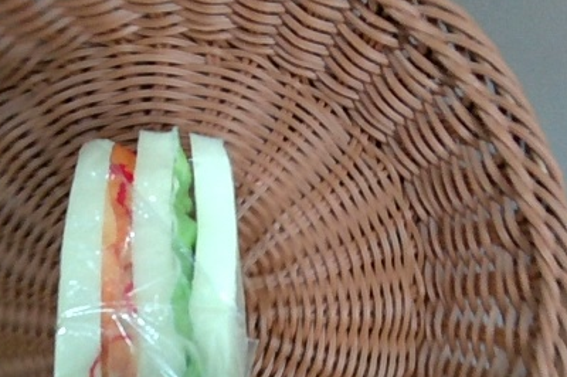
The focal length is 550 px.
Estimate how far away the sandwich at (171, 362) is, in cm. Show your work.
Real size ≈ 4.5 cm
Endpoints: (55, 362), (245, 362)
Size in pixels = 245 - 55 = 190 px
Distance from the camera = focal length * real size / size in pixels = 550 * 4.5 / 190 = 13.0 cm
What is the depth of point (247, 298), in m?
0.230
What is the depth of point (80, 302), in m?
0.131
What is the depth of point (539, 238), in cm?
18.4
